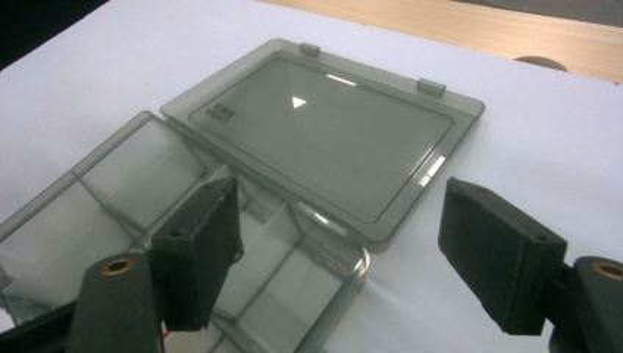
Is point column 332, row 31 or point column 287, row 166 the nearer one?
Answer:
Point column 287, row 166 is nearer.
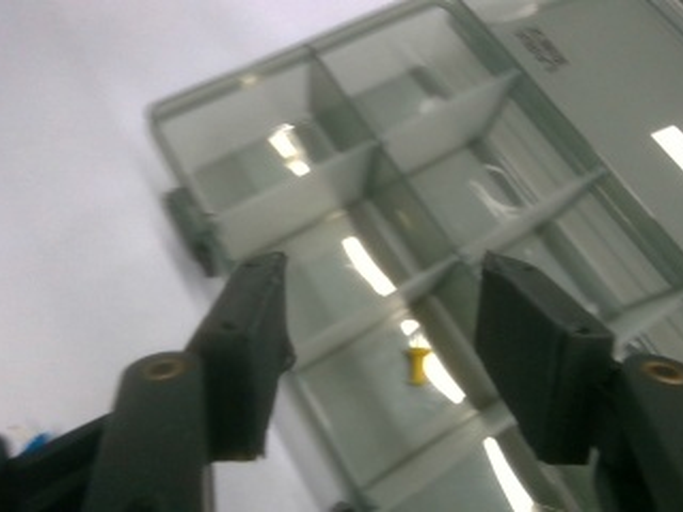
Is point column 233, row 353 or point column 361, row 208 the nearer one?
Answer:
Point column 233, row 353 is nearer.
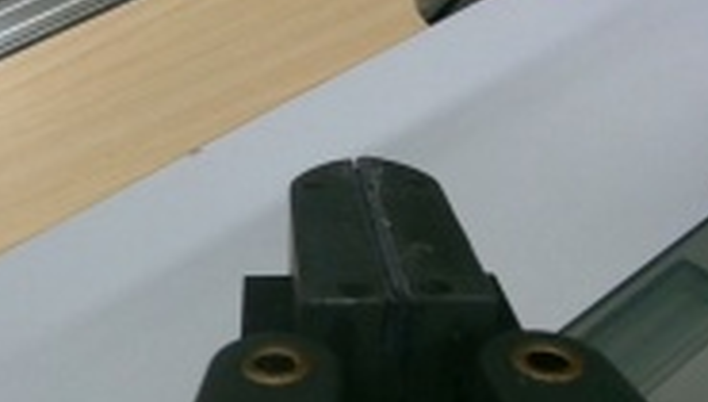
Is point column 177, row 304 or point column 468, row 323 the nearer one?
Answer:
Point column 468, row 323 is nearer.
